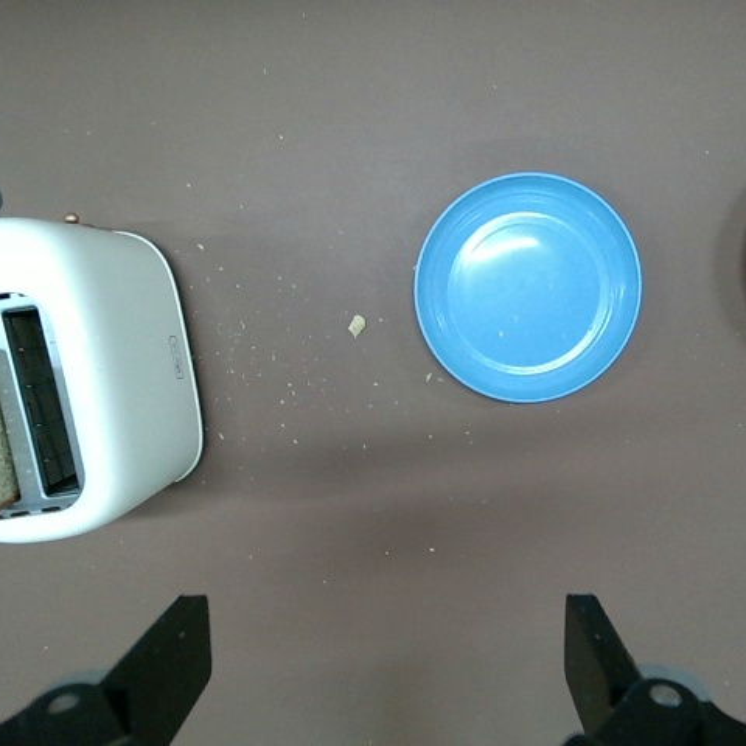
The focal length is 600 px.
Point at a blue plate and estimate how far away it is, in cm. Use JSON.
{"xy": [527, 271], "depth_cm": 53.9}
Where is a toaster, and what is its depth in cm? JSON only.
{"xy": [72, 306], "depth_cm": 39.4}
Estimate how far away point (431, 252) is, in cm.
52.5
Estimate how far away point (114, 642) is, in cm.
59.5
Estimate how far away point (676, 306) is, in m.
0.552
